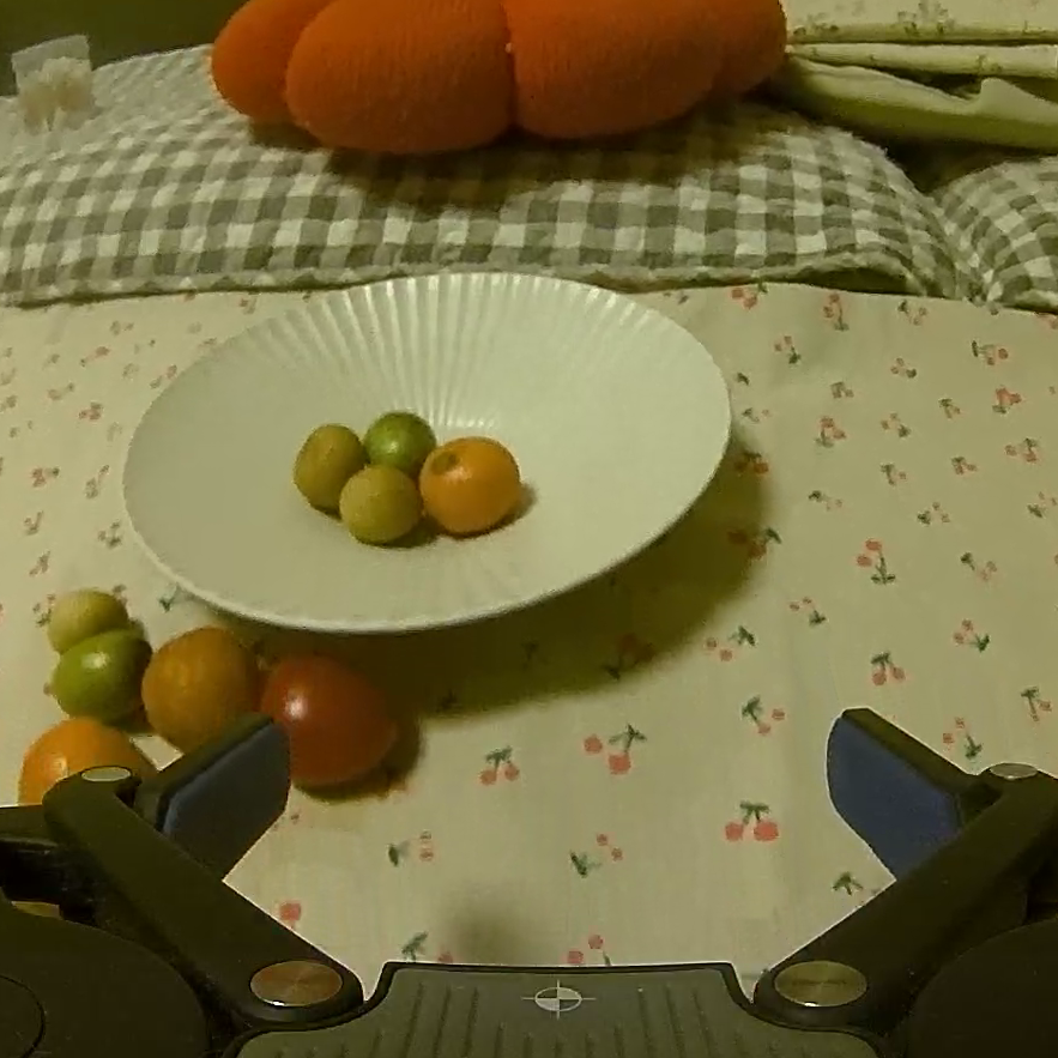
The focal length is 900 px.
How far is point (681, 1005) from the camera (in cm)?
5.6
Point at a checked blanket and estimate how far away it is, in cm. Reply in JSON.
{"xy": [440, 209], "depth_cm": 45.2}
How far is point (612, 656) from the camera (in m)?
0.262
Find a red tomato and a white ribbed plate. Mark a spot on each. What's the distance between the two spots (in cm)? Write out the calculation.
Red tomato: pixel (328, 719), depth ≈ 22.2 cm
White ribbed plate: pixel (561, 351), depth ≈ 35.5 cm
Gap across the image ≈ 13.2 cm
Depth gap = 35.5 − 22.2 = 13.3 cm
Distance = √(gap across the image² + depth gap²) = √(13.2² + 13.3²) = 18.7 cm
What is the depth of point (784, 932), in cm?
19.2
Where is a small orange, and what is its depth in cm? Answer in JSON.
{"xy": [472, 485], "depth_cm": 29.1}
